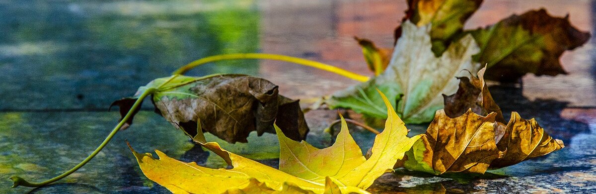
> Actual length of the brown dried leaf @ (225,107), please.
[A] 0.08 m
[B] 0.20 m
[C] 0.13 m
[A]
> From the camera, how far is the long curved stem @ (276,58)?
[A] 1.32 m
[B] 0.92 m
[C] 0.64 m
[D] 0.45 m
[C]
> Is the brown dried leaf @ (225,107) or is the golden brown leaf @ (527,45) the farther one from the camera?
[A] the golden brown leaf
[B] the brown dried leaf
[A]
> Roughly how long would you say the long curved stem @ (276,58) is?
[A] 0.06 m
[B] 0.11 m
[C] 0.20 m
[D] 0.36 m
[B]
